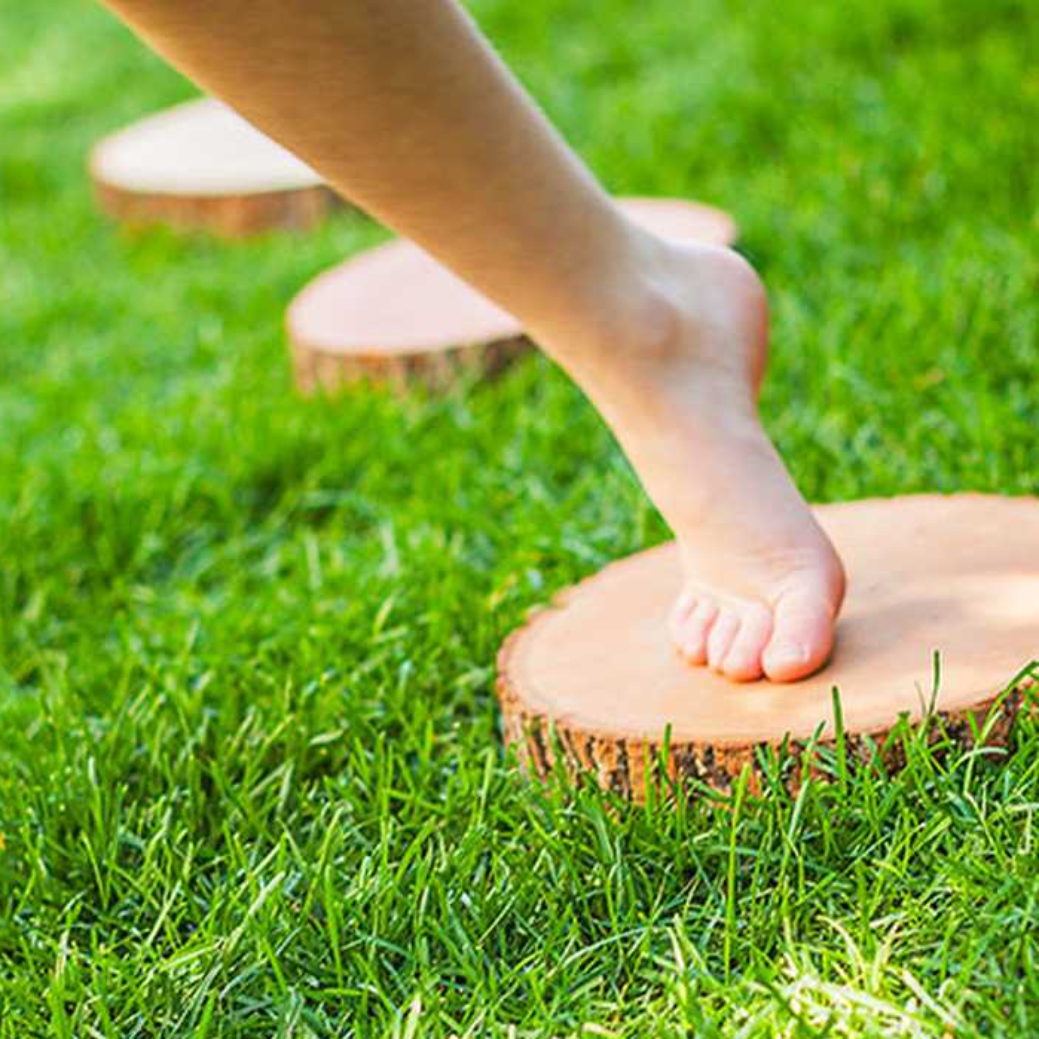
sensor-to-wood slice at (x=434, y=309) distance (feet) = 5.9
the wood slice at (x=434, y=309) max extent (feet) = 0.9
